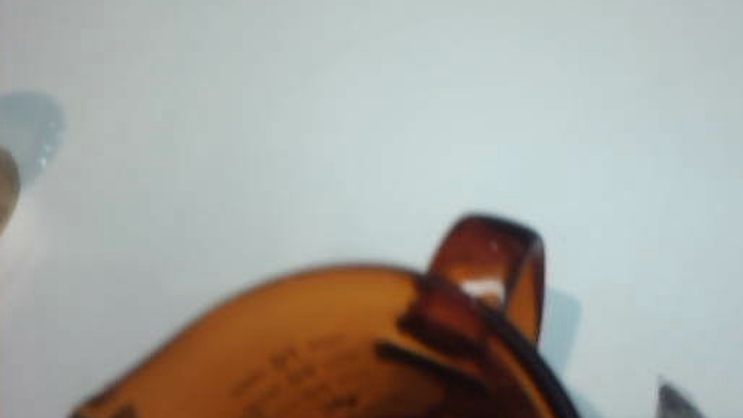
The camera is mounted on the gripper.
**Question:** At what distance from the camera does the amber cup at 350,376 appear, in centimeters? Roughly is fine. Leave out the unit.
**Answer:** 10

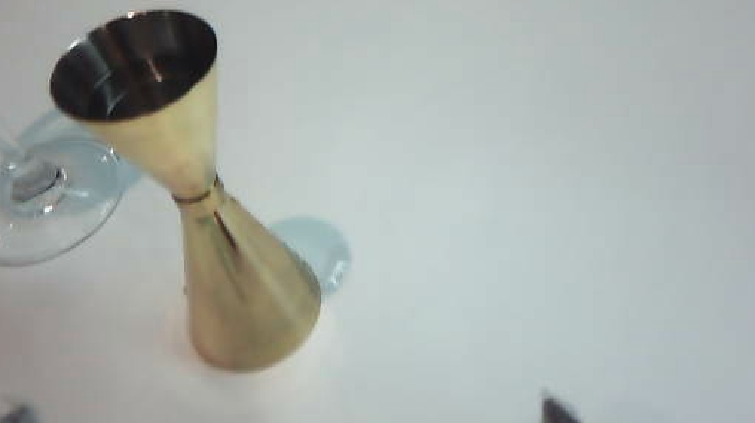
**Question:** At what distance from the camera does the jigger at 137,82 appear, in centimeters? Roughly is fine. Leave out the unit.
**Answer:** 18

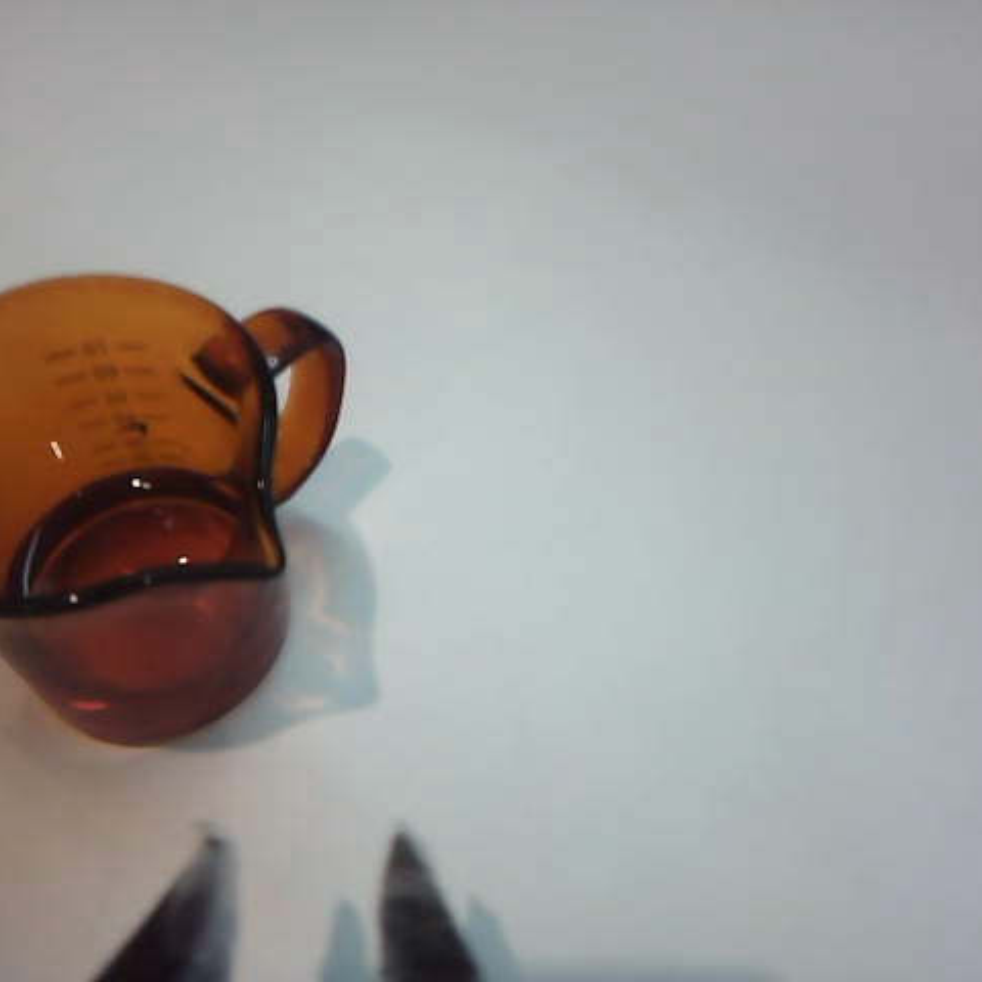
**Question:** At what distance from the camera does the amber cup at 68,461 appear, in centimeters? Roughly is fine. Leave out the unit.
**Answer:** 16

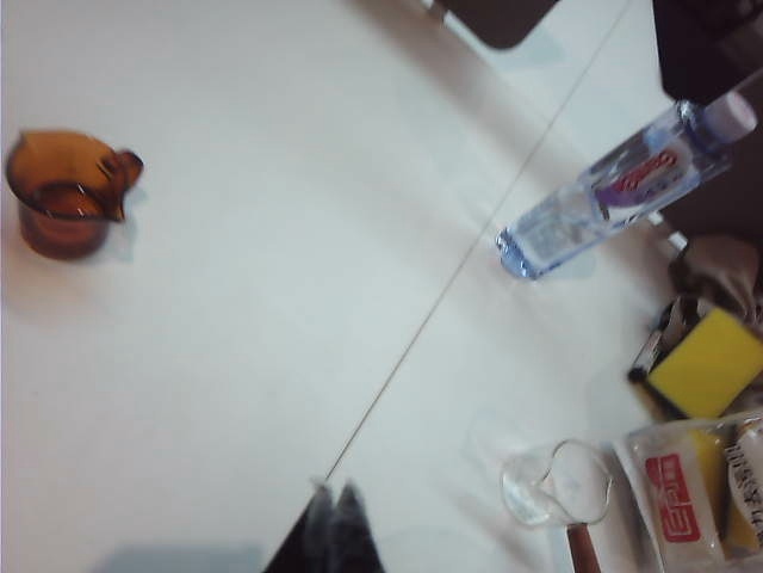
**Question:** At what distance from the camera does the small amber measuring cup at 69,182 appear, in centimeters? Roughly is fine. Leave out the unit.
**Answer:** 33

